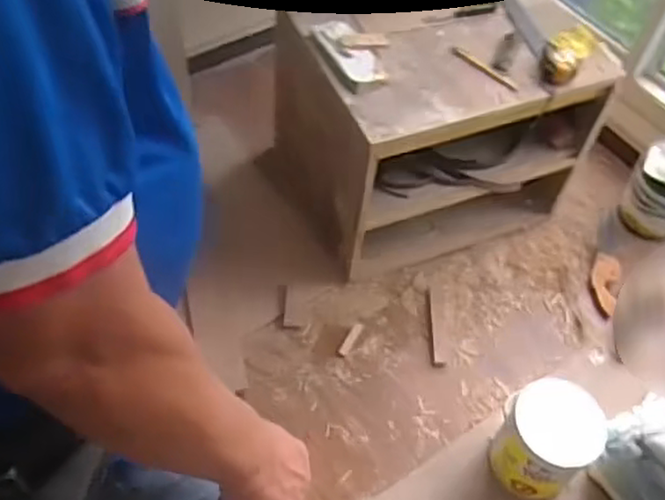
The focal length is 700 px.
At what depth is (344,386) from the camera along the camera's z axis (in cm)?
152.1

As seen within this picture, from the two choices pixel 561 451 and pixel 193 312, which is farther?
pixel 193 312

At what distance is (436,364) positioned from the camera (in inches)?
61.38

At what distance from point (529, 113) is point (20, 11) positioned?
4.115 ft

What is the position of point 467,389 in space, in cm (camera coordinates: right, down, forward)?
(29.2, 30.2, 152.5)

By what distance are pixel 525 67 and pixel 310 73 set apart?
0.444m

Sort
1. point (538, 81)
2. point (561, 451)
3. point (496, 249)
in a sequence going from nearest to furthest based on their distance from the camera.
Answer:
point (561, 451)
point (538, 81)
point (496, 249)

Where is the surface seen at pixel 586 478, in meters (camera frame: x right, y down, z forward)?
(0.503, 0.452, 1.396)

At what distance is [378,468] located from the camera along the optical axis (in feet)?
4.672

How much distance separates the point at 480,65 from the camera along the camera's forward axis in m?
1.445

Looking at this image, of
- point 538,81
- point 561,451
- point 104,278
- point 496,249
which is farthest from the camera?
point 496,249

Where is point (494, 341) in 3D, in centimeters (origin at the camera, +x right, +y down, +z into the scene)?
(36.8, 20.6, 159.7)

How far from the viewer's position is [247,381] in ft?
4.881

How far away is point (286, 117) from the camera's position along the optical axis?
5.709 feet

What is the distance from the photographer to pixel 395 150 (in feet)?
4.459

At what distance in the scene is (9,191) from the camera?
287 millimetres

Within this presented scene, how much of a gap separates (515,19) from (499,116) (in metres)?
0.333

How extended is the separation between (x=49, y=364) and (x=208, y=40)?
154.0 centimetres

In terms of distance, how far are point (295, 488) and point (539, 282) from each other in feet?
4.021

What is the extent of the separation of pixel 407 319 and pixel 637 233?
2.170 feet

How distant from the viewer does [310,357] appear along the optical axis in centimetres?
155.8

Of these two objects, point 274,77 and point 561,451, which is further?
point 274,77
